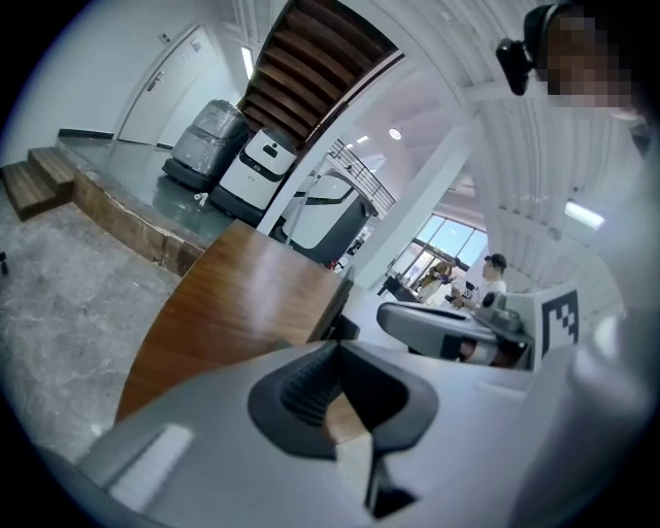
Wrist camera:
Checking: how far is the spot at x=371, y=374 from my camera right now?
It's 7.1 cm away.

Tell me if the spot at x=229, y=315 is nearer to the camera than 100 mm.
No

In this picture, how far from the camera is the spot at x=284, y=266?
It's about 42.4 cm away.

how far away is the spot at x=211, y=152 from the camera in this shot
It's about 115.5 cm away.

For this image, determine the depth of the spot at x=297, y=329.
Roughly 25.9 cm.

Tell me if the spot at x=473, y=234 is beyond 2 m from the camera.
Yes

